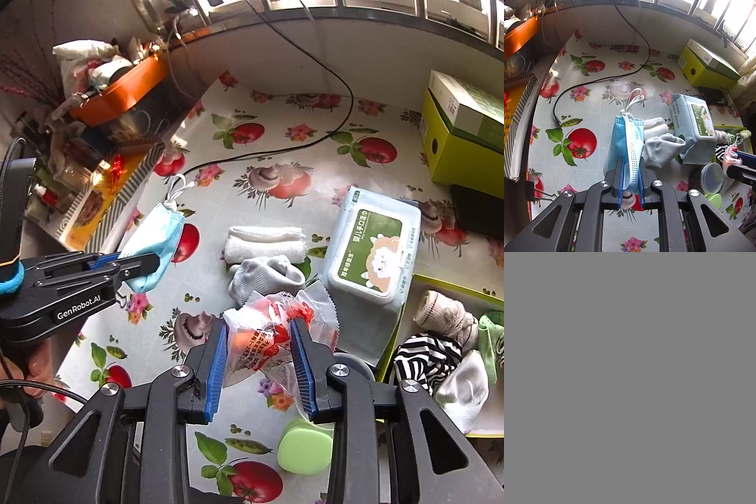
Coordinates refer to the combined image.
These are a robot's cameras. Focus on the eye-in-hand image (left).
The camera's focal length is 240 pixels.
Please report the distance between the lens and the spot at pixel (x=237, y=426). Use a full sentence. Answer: In this image, the depth of the spot at pixel (x=237, y=426) is roughly 8.8 inches.
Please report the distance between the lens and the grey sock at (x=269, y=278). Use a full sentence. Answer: In this image, the depth of the grey sock at (x=269, y=278) is roughly 9.4 inches.
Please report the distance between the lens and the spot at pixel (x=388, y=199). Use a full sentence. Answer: In this image, the depth of the spot at pixel (x=388, y=199) is roughly 8.9 inches.
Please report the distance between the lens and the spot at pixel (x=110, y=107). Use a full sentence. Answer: In this image, the depth of the spot at pixel (x=110, y=107) is roughly 15.9 inches.
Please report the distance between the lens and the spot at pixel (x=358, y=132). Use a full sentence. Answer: In this image, the depth of the spot at pixel (x=358, y=132) is roughly 14.1 inches.
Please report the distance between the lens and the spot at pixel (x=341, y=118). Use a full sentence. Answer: In this image, the depth of the spot at pixel (x=341, y=118) is roughly 15.2 inches.
